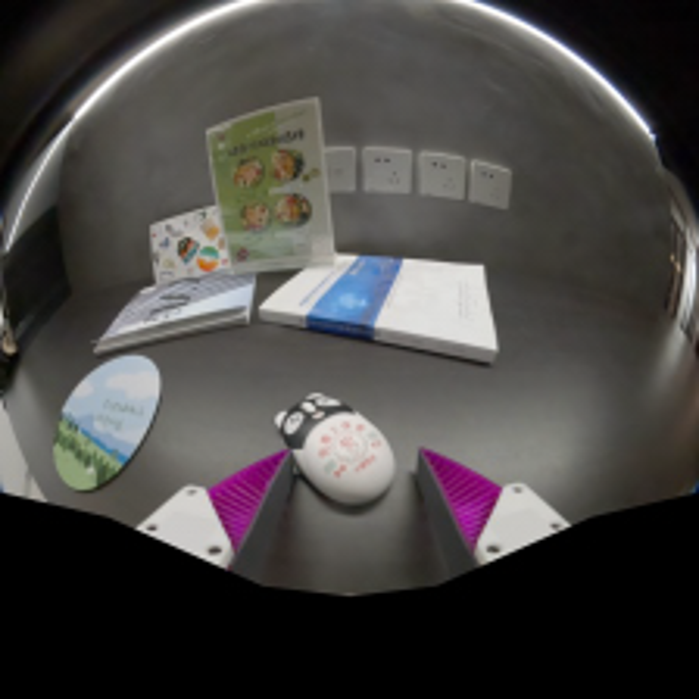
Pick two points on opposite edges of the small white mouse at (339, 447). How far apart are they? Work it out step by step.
True size ≈ 5.9 cm
Edges: (301, 471), (374, 427)
Size in the image = √((374 − 301)² + (471 − 427)²) = 85 px
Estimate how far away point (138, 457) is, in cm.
18.3
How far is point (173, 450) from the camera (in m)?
0.195
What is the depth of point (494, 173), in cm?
38.8
